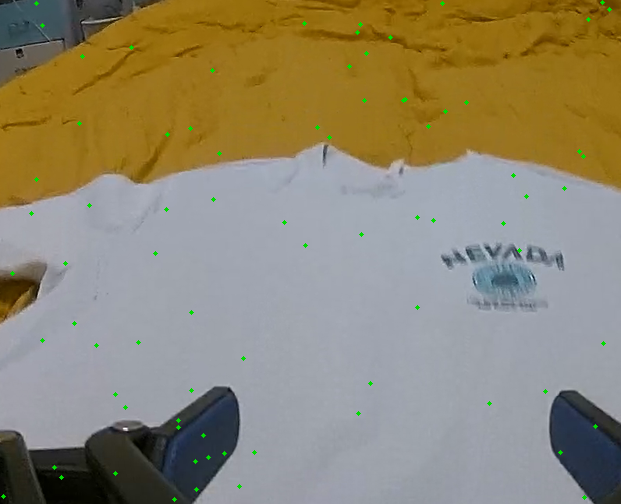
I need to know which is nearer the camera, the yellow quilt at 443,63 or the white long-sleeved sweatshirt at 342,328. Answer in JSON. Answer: {"result": "white long-sleeved sweatshirt"}
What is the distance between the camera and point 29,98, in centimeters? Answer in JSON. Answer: {"result_cm": 95.4}
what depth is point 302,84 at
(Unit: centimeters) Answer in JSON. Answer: {"result_cm": 88.9}
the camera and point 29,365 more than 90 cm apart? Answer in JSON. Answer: {"result": false}
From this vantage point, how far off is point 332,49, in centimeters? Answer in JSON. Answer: {"result_cm": 107.0}
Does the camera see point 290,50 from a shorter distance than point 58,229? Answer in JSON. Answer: {"result": false}
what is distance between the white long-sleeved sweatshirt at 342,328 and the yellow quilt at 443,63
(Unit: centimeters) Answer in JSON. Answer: {"result_cm": 67.8}
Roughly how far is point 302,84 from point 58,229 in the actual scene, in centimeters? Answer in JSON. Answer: {"result_cm": 47.8}
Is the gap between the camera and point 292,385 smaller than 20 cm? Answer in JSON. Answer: {"result": false}
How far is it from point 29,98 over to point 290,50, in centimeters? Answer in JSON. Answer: {"result_cm": 50.2}
